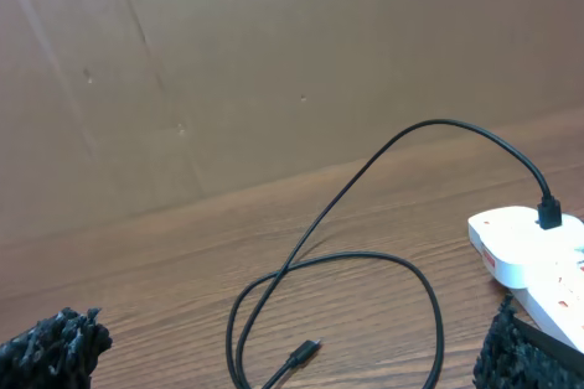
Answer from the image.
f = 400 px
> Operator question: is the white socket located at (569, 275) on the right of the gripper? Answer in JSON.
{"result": true}
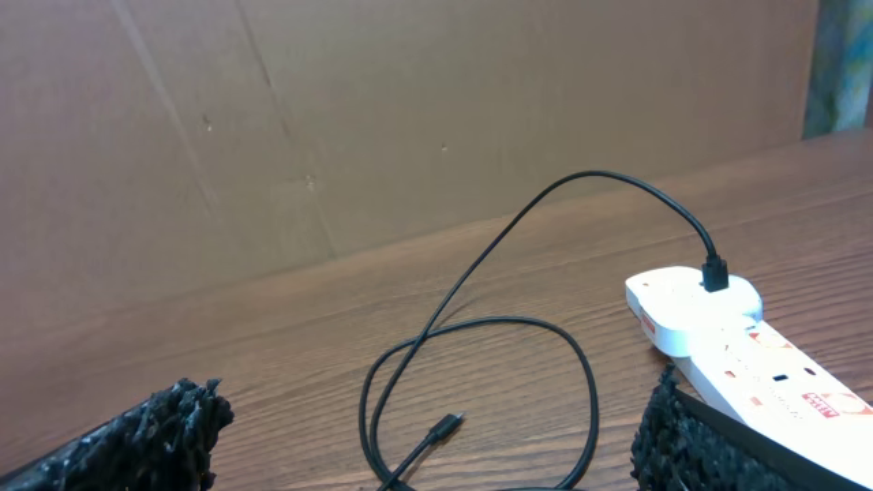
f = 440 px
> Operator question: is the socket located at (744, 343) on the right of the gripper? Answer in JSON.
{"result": true}
